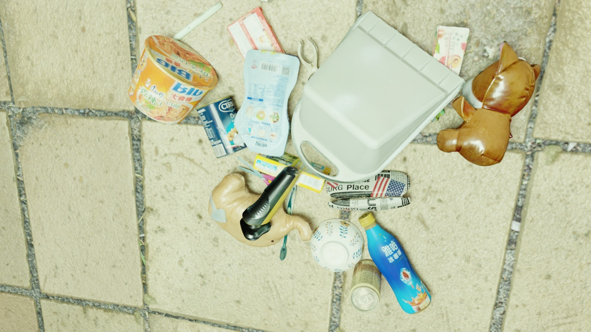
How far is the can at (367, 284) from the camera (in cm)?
84.6
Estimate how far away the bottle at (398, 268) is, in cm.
84.9
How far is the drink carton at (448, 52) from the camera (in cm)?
74.5
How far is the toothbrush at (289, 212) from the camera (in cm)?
90.3
